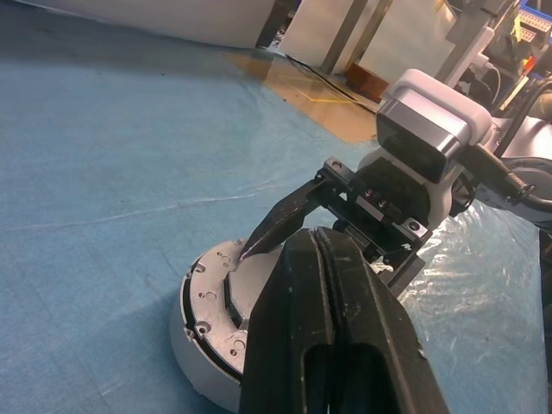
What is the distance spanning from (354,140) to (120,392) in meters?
0.529

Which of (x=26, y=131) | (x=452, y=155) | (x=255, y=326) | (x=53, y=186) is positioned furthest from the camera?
(x=26, y=131)

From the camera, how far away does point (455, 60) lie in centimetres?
79.9

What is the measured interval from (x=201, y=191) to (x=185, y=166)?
39 millimetres

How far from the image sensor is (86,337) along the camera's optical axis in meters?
0.158

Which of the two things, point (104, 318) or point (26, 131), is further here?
point (26, 131)

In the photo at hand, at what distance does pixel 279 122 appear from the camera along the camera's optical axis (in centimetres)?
51.3

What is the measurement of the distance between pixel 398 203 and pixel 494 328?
21.7 cm

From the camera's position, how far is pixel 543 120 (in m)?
0.225

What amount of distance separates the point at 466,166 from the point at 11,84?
0.384m

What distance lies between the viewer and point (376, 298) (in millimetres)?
67

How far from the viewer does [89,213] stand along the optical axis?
0.729 ft

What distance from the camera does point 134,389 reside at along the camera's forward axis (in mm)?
148

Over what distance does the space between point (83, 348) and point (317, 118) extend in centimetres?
53.4

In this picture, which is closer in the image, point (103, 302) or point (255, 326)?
point (255, 326)

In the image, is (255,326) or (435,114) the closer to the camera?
(255,326)

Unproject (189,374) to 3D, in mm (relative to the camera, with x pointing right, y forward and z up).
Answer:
(-41, 159, -78)

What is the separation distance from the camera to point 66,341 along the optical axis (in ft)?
0.501

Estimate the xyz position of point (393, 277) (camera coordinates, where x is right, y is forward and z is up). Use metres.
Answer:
(0.063, 0.179, -0.036)

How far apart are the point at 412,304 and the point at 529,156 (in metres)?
0.147

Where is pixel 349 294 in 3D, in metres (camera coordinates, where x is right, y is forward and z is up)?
(0.015, 0.066, -0.017)

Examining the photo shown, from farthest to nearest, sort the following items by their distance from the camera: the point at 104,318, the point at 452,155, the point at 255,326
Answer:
the point at 104,318 > the point at 452,155 > the point at 255,326

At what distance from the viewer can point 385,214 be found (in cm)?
19.1
